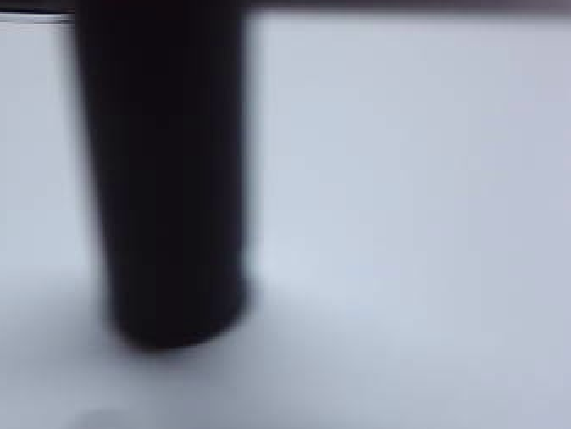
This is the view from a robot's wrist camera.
**Question:** depth from camera for the spot at pixel (197, 85)
In centimetres, please. Return JSON.
**Answer:** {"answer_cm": 24.4}

**Question:** depth from camera for the thermos at (161, 112)
In centimetres, please. Return JSON.
**Answer:** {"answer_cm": 24.4}

**Question:** depth from camera for the spot at pixel (305, 41)
In centimetres, please. Return JSON.
**Answer:** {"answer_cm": 55.9}

**Question:** depth from camera for the spot at pixel (251, 311)
In centimetres, please. Return JSON.
**Answer:** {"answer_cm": 31.5}

**Question:** depth from camera for the spot at pixel (5, 275)
In centimetres, please. Return JSON.
**Answer:** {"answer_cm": 33.8}

**Question:** depth from camera for the spot at pixel (509, 46)
In centimetres, please. Return JSON.
**Answer:** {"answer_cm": 53.8}

